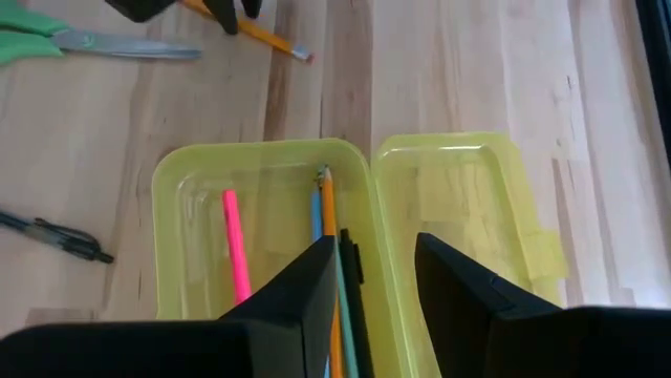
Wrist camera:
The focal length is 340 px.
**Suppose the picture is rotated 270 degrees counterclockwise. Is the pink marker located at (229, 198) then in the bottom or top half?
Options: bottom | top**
top

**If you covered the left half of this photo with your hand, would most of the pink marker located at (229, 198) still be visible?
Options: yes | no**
no

